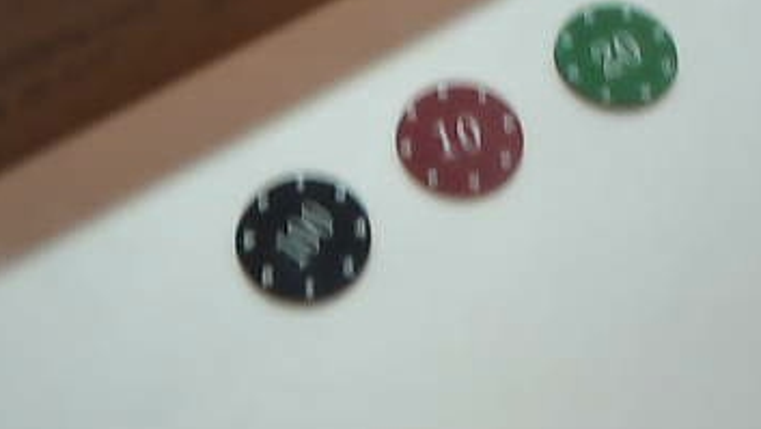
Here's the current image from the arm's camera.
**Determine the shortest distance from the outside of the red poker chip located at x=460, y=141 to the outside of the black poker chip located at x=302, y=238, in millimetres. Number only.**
19

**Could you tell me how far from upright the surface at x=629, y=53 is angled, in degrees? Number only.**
89

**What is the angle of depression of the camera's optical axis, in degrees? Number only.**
65

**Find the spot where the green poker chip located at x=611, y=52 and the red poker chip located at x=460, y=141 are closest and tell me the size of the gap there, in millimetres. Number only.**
21

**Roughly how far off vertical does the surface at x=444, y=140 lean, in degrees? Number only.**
90

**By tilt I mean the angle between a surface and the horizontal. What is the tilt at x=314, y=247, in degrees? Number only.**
1

